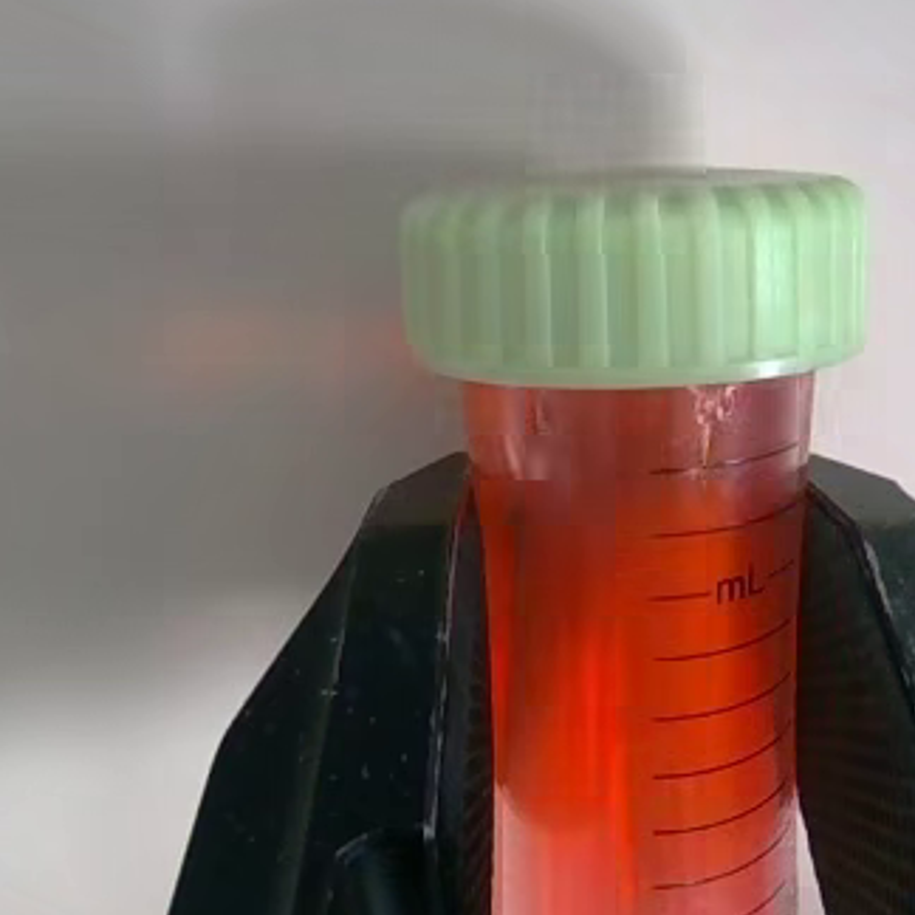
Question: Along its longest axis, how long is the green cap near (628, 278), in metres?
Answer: 0.033m

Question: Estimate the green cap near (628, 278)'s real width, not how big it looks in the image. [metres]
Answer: 0.014m

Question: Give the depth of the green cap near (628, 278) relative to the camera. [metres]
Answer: 0.073m

